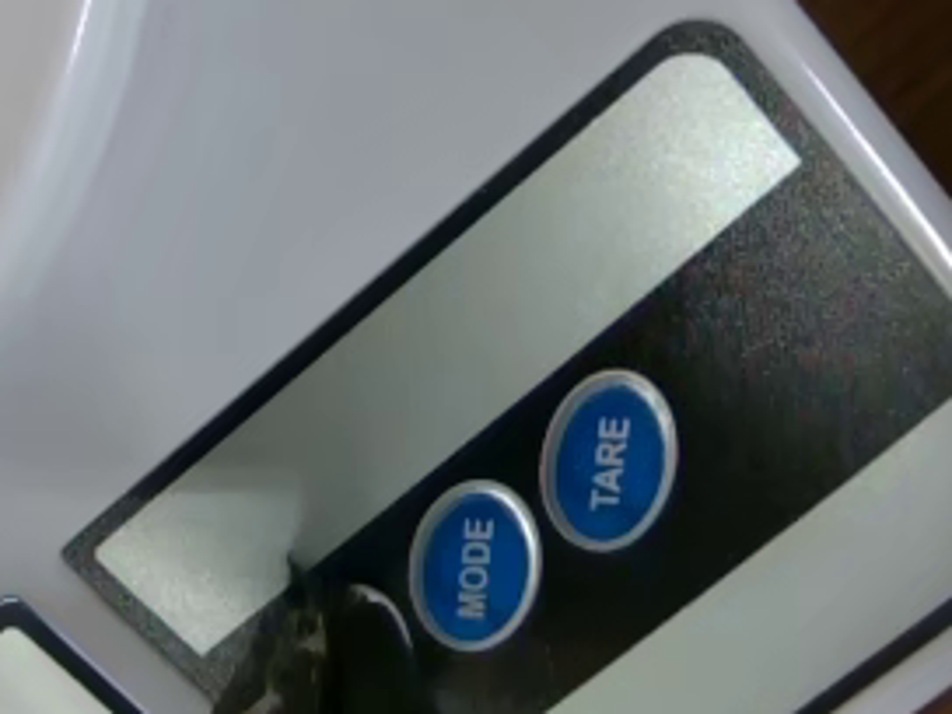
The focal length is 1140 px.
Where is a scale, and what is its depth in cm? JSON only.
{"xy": [502, 288], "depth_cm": 9.1}
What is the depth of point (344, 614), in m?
0.090
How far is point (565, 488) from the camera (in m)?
0.094
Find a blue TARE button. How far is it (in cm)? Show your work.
Location: (610, 442)
Edges: (587, 548), (631, 372)
Size in pixels = sqrt((631 - 587)^2 + (548 - 372)^2) = 181 px
Actual size: about 1.6 cm
Depth = focal length * actual size / size in pixels = 1140 * 1.6 / 181 = 10.1 cm
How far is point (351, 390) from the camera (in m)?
0.093
